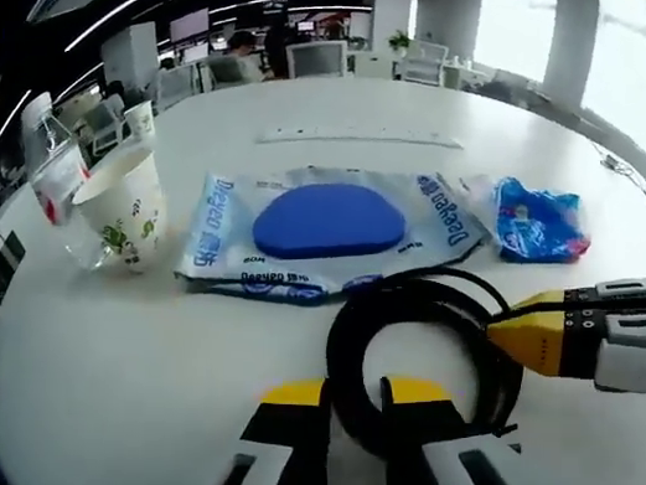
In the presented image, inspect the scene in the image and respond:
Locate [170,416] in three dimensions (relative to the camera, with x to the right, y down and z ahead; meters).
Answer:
(-0.088, 0.092, 0.103)

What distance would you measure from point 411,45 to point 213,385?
3.24 meters

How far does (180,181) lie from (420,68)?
3087 millimetres

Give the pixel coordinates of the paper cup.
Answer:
(122, 209)

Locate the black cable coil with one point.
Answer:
[422,346]

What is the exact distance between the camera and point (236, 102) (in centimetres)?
56.9

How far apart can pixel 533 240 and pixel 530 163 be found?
0.24 metres

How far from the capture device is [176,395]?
0.11m

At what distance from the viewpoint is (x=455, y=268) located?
0.15m

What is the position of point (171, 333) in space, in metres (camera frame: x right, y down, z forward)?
(-0.099, 0.055, 0.142)

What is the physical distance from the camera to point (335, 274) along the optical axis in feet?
0.54

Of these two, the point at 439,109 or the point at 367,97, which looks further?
the point at 367,97

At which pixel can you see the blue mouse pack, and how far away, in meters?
[329,230], 0.183 meters

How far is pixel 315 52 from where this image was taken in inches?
63.81

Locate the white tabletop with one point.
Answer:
[112,370]

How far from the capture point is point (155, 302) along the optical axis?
0.16 meters

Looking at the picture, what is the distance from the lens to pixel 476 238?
0.520ft

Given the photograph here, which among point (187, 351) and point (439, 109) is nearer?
point (187, 351)

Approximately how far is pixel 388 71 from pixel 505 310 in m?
3.07

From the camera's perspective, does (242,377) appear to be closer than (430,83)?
Yes

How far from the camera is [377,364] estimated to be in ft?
0.41
